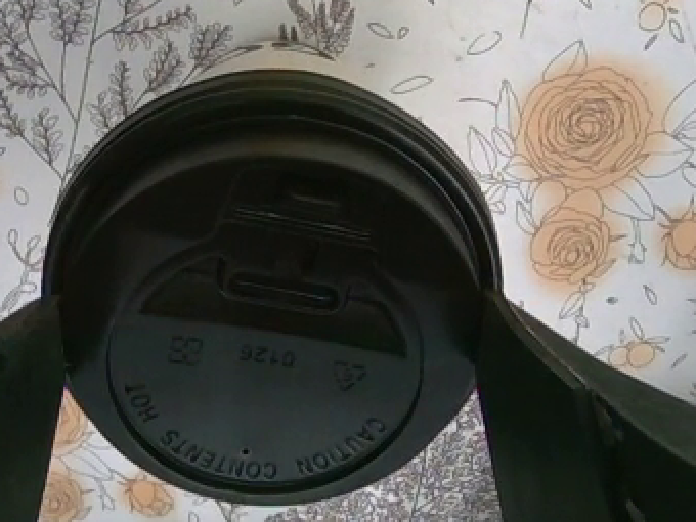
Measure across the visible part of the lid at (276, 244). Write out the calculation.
Real size: about 8.5 cm
Edge pixels: (218, 496), (317, 73)
Size in the image = sqrt((317 - 218)^2 + (496 - 73)^2) = 434 px
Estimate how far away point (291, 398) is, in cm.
14.9
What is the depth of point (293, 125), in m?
0.134
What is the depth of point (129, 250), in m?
0.136
